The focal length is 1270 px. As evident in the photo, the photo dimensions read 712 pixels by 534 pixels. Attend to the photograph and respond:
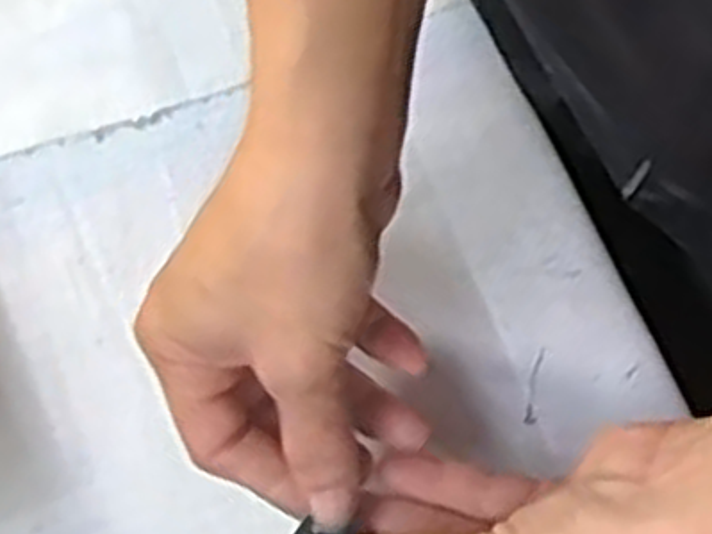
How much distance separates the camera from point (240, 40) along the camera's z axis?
0.460 m

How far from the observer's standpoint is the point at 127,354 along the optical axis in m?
0.429

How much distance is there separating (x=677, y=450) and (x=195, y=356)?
13.2 centimetres

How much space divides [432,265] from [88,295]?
0.385 ft

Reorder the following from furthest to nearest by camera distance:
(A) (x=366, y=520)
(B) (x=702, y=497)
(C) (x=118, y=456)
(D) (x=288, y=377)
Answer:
(C) (x=118, y=456) > (A) (x=366, y=520) > (D) (x=288, y=377) > (B) (x=702, y=497)

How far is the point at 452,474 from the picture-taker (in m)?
0.379

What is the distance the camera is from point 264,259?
1.057 ft

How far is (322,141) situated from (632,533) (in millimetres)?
122

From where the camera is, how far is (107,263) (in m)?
0.439

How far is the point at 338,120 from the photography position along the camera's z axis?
0.319 meters

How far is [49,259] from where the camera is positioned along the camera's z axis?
43.9 cm

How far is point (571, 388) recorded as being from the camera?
16.78 inches

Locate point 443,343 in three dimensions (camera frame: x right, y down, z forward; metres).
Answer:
(0.030, 0.026, 0.429)

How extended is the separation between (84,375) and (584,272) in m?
0.173

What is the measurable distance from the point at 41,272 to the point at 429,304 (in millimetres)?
132

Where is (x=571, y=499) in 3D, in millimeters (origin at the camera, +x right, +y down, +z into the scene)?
(54, 58, 320)

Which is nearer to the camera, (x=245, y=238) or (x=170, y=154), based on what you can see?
(x=245, y=238)

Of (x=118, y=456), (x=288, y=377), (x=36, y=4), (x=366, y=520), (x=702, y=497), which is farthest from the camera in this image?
(x=36, y=4)

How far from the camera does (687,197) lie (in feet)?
1.293

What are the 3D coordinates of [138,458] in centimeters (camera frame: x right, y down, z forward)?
(-7.1, 6.2, 42.1)

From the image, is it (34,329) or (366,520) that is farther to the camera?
(34,329)

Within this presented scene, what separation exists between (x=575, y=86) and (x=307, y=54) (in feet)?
0.407
